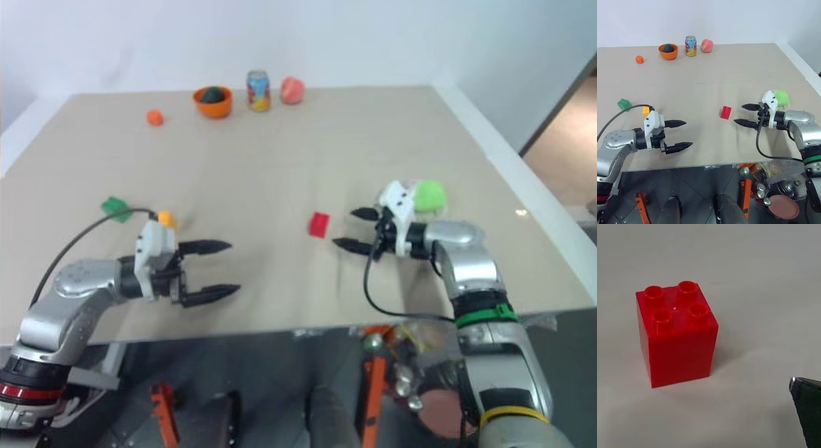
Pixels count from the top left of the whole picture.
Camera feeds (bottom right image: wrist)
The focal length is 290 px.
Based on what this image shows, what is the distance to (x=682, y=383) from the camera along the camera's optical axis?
0.144 metres

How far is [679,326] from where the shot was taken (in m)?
0.121

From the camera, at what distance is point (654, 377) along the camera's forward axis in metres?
0.134

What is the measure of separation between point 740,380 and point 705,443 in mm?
39

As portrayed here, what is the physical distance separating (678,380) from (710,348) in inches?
0.96

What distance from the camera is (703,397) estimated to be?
5.48 inches

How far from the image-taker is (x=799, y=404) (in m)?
0.101

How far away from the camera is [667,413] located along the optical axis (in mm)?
131

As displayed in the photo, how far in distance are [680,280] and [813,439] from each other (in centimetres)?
13.6

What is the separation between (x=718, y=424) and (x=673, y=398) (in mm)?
24

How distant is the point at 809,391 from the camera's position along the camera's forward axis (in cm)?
9.5

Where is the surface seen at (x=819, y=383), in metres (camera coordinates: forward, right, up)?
(0.097, 0.035, -0.015)

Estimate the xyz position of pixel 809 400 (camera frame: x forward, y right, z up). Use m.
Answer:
(0.095, 0.031, -0.020)

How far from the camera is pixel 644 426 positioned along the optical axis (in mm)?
124

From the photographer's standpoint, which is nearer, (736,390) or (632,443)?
(632,443)

